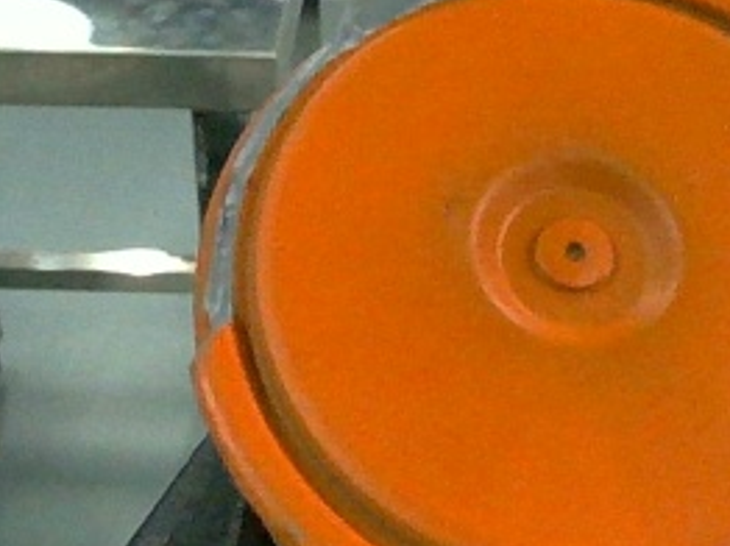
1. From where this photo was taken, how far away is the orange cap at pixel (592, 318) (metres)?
About 0.066 meters.
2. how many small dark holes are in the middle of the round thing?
just one
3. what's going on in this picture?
a big round orange lid or cover with a recessed center fills most of the view, with shiny metal bars and pale grey surfaces off to the left.
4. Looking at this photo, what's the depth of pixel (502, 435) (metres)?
About 0.065 meters.
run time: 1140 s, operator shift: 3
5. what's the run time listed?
the run time is 1140 s.
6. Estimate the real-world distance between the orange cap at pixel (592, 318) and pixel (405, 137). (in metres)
About 0.015 meters.
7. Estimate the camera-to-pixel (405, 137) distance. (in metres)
About 0.067 meters.
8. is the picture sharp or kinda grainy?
soft and grainy
